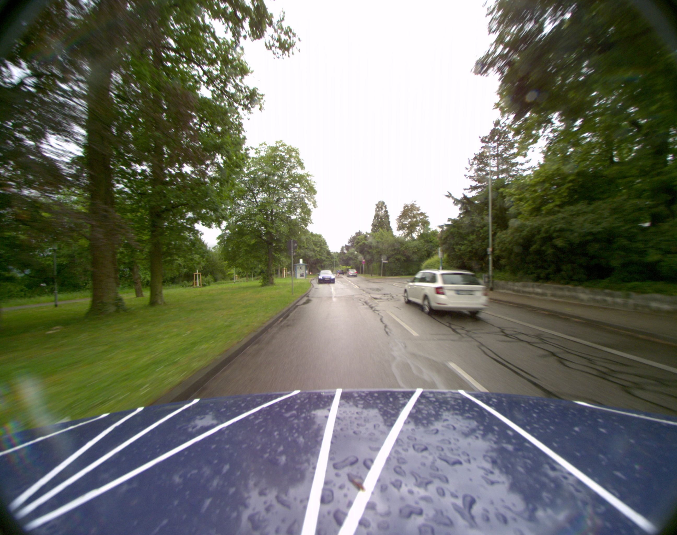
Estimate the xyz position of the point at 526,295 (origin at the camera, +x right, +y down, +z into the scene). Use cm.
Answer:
(955, 129, 1217)

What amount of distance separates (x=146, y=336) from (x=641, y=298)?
45.8ft

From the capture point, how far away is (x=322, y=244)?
205 ft

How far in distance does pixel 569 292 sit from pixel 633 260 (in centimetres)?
244

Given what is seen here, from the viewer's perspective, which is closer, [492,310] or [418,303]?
[492,310]

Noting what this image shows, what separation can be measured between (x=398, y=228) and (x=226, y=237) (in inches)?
1122

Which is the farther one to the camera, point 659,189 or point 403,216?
point 403,216

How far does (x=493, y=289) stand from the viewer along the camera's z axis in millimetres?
5456

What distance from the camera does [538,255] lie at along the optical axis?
11288mm

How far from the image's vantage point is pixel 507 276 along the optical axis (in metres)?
14.4

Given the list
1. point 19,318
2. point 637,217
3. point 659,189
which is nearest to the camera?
point 637,217

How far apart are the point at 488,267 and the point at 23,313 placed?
1118 inches

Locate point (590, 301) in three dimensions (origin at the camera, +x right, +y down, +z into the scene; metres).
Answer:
(9.54, 1.20, 9.06)

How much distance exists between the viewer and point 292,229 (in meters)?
21.6

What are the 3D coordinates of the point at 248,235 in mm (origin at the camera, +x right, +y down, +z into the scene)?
(-8232, -3111, 21444)

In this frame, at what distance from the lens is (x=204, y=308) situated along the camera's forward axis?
31.8 ft

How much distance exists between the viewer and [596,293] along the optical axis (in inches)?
347

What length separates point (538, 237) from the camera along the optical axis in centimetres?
1072

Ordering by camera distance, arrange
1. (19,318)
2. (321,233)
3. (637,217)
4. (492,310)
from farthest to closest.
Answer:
(321,233) → (19,318) → (637,217) → (492,310)

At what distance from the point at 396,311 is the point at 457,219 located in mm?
13953

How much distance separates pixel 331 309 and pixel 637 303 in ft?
32.5

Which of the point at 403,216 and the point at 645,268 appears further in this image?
the point at 403,216

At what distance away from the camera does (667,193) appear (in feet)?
35.9
